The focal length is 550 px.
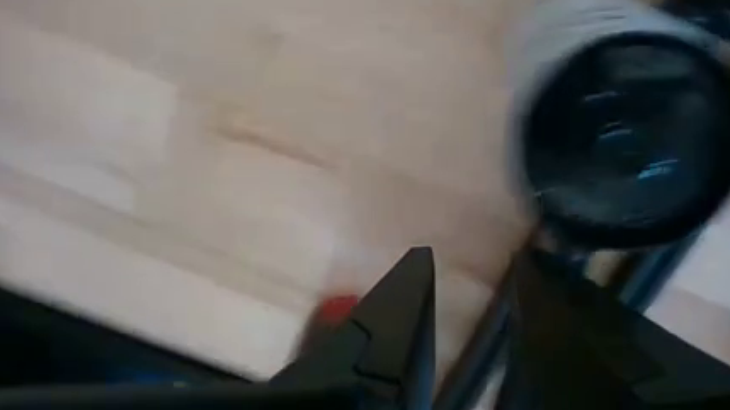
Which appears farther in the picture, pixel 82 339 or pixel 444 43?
pixel 82 339

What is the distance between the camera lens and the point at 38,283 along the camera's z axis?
1.297ft

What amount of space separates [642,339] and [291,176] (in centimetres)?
26.0

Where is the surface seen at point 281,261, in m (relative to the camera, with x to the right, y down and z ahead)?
(-0.049, 0.033, 0.342)

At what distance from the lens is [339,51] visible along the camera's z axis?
0.275 m

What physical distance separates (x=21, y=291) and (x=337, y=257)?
22.7 cm

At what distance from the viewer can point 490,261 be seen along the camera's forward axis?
309 mm

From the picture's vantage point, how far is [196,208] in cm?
33.8

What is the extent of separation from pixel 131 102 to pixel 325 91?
10.9 cm

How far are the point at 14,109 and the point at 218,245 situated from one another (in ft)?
0.444

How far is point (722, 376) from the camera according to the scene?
5.7cm

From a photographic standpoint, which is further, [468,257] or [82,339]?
[82,339]

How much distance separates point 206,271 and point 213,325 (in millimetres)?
43

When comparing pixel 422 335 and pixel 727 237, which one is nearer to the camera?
pixel 422 335

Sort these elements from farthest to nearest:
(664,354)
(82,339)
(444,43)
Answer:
(82,339) → (444,43) → (664,354)

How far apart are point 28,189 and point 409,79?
24.5 centimetres

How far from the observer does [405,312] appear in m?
0.077

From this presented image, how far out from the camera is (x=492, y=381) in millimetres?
331

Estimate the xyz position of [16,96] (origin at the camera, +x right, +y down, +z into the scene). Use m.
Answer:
(-0.193, -0.061, 0.330)

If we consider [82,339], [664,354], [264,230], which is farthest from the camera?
[82,339]

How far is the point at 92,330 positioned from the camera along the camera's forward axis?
404mm

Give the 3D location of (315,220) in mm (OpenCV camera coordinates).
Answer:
(-27, 8, 323)

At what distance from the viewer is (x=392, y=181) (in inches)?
11.82
